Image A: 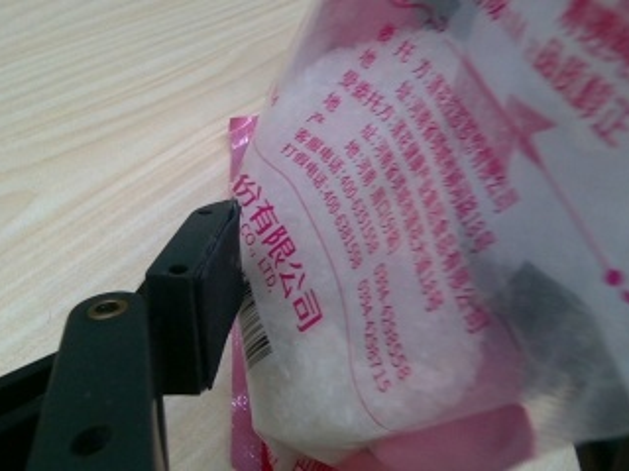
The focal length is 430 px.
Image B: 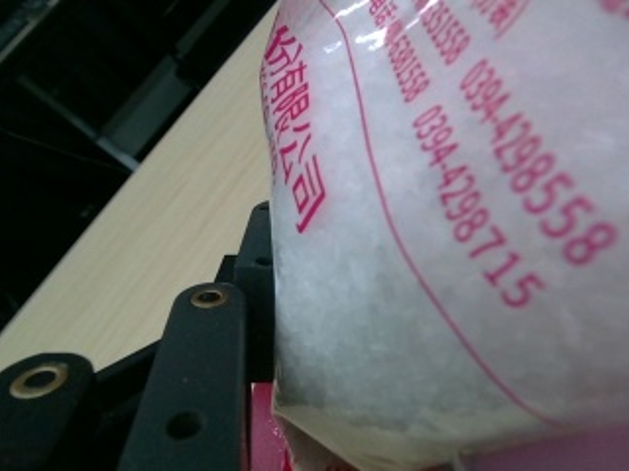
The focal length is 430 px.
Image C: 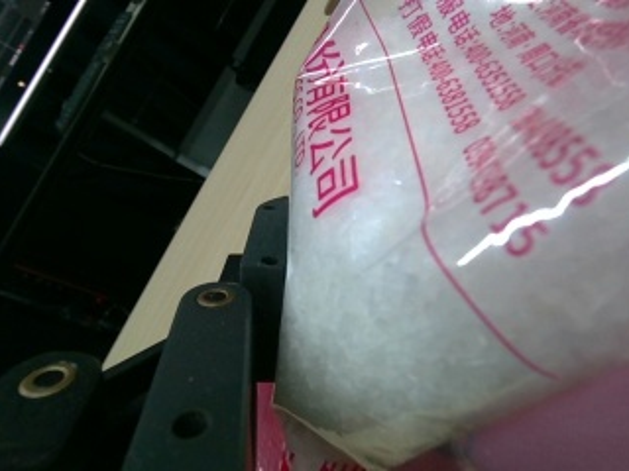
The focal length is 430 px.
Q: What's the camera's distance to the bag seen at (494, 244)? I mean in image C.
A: 2.3 inches
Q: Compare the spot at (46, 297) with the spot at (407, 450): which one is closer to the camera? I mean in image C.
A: The spot at (407, 450)
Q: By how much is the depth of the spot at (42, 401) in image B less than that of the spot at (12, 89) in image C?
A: 52.0 inches
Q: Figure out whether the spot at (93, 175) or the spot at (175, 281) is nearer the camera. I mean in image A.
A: The spot at (175, 281)
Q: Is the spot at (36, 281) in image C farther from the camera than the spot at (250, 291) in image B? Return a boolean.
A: True
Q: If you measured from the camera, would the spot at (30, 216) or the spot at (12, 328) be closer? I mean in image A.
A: The spot at (12, 328)
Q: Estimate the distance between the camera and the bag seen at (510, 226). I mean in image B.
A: 2.0 inches
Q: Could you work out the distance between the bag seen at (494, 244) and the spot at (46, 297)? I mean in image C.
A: 78.0 inches
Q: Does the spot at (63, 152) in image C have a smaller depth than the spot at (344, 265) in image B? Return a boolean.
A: False
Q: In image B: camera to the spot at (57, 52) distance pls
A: 57.3 inches
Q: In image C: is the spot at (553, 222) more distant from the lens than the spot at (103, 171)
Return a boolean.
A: False
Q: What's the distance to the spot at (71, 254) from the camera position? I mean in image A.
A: 6.0 inches
